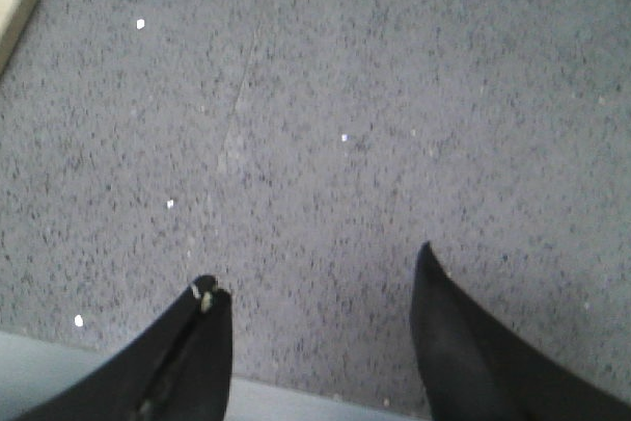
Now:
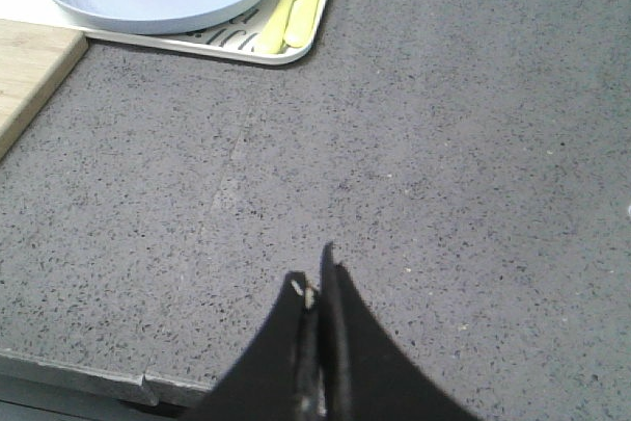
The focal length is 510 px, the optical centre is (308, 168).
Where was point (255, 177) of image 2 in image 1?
[263, 133]
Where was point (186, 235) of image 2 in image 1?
[190, 205]
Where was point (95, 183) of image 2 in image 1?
[89, 140]
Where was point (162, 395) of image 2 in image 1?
hidden
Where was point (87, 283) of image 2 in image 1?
[93, 259]
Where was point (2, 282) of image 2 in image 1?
[7, 257]
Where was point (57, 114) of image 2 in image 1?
[37, 48]
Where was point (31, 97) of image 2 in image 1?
[4, 30]
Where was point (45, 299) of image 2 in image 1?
[52, 277]
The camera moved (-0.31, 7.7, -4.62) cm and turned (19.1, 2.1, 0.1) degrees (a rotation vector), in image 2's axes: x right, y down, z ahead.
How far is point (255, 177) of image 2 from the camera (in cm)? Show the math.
Match in image 1: (263, 133)
Lens distortion: small
With the camera's turn undone = (263, 133) rotated by (-19.1, -2.1, -0.1) degrees = (242, 307)
Disparity in y = 307 - 177 = 130 px
Pixels from centre = 307 - 168 = 139 px
Depth = (focal length * move down - pixels from centre * move ahead) / disparity = (510 * 7.7 - 139 * (-4.62)) / 130 = (3927 - (-642.18)) / 130 = 4569.18 / 130 = 35.1 cm
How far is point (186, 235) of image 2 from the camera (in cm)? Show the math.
Match in image 1: (190, 205)
Lens distortion: small
With the camera's turn undone = (190, 205) rotated by (-19.1, -2.1, -0.1) degrees = (159, 389)
Disparity in y = 389 - 235 = 154 px
Pixels from centre = 389 - 168 = 221 px
Depth = (focal length * move down - pixels from centre * move ahead) / disparity = (510 * 7.7 - 221 * (-4.62)) / 154 = (3927 - (-1021.02)) / 154 = 4948.02 / 154 = 32.1 cm
